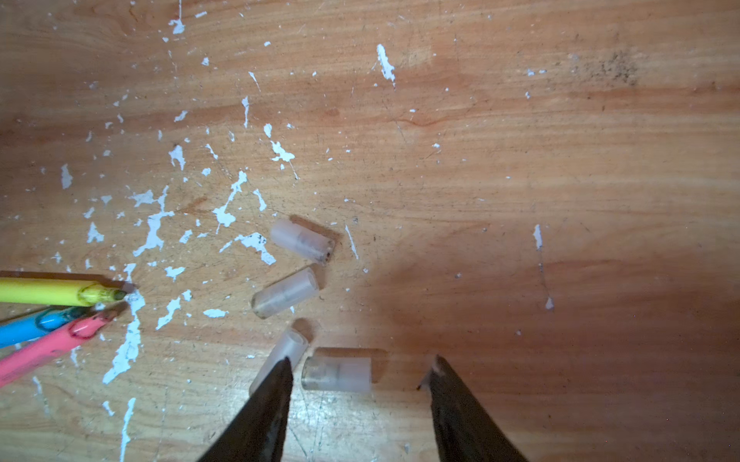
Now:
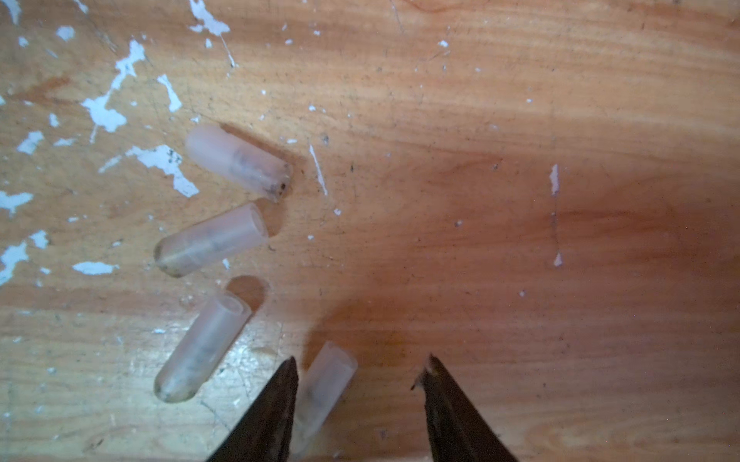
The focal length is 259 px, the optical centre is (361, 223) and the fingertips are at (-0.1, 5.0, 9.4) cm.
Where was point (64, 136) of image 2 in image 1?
[202, 231]
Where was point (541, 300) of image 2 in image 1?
[537, 339]
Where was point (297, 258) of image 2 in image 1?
[338, 305]
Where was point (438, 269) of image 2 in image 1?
[443, 312]
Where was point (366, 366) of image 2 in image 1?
[392, 390]
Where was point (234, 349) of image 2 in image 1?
[297, 371]
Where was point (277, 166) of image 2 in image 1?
[323, 243]
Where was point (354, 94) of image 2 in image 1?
[374, 187]
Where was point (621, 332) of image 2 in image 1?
[621, 369]
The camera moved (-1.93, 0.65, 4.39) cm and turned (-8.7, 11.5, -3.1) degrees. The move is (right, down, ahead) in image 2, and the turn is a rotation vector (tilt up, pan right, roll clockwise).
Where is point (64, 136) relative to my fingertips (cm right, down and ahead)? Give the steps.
Same point in image 1: (202, 231)
Lens distortion: small
With the camera's turn undone = (202, 231) rotated by (8.7, -11.5, 3.1) degrees = (118, 178)
Parallax in x = 118 - 64 = 54 px
Pixels from centre = 118 - 361 = -243 px
Depth = (focal length * move right - pixels from centre * move ahead) / parallax = (259 * (-1.93) - (-243) * 4.39) / 54 = (-499.87 - (-1066.77)) / 54 = 566.9 / 54 = 10.5 cm
Right of the camera ~ -12.1 cm
Down from the camera ~ -3.3 cm
From the fingertips = (right, down, depth) - fingertips = (-12.1, -3.3, 10.5) - (-0.1, 5.0, 9.4) = (-12.0, -8.3, 1.1) cm
Is that point where the fingertips would close? no
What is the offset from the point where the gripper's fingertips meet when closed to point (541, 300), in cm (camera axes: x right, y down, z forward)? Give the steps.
Same point in image 1: (537, 339)
Lens distortion: small
With the camera's turn undone = (537, 339) rotated by (8.7, -11.5, 3.1) degrees = (458, 292)
Parallax in x = 458 - 541 = -83 px
Pixels from centre = 458 - 361 = 97 px
Depth = (focal length * move right - pixels from centre * move ahead) / parallax = (259 * (-1.93) - 97 * 4.39) / (-83) = (-499.87 - 425.83) / (-83) = -925.7 / (-83) = 11.2 cm
Right of the camera ~ 7.8 cm
Down from the camera ~ 3.1 cm
From the fingertips = (right, down, depth) - fingertips = (7.8, 3.1, 11.2) - (-0.1, 5.0, 9.4) = (7.9, -1.9, 1.8) cm
Is that point where the fingertips would close? no
